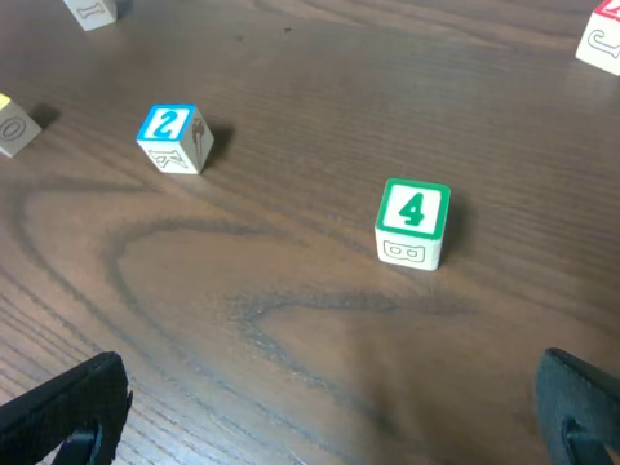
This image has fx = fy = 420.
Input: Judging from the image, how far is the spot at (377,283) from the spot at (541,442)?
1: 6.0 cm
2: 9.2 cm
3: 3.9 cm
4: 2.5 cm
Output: 2
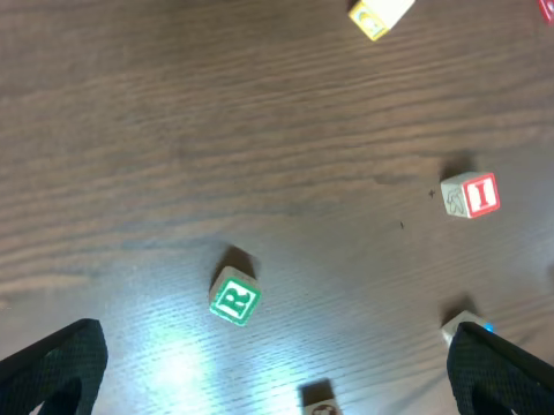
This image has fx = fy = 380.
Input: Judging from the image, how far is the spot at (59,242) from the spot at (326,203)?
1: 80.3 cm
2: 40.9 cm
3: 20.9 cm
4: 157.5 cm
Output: 3
